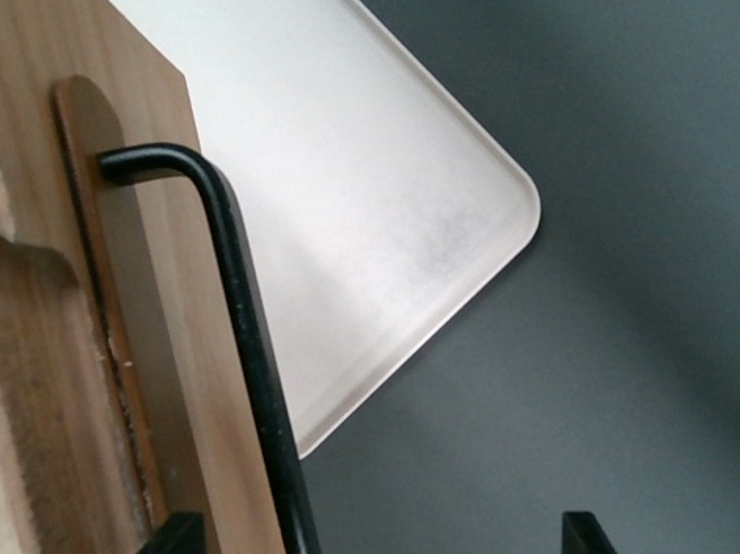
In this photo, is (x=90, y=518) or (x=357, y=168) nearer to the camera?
(x=90, y=518)

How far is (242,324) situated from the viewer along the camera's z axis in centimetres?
15.8

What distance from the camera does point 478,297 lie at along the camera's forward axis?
409mm

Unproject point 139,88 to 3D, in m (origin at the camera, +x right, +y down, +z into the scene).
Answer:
(-0.077, -0.063, 0.211)

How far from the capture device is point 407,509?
413 millimetres

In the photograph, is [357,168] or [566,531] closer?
[566,531]

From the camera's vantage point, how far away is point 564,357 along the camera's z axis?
403mm

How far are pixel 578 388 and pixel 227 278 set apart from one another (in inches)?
12.26

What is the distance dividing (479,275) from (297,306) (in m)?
0.127

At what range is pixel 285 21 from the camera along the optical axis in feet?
1.390

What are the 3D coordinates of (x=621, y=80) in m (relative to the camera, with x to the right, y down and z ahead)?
(0.168, -0.131, 0.400)

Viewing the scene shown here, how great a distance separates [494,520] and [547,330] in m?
0.138

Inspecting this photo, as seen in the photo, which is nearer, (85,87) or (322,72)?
(85,87)

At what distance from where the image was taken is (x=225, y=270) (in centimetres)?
15.9

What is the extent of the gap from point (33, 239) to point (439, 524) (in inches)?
13.90

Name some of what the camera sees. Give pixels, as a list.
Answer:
- black wire bar handle (255, 393)

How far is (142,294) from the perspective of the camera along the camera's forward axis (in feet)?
0.544

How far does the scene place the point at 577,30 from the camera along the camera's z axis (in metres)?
0.403
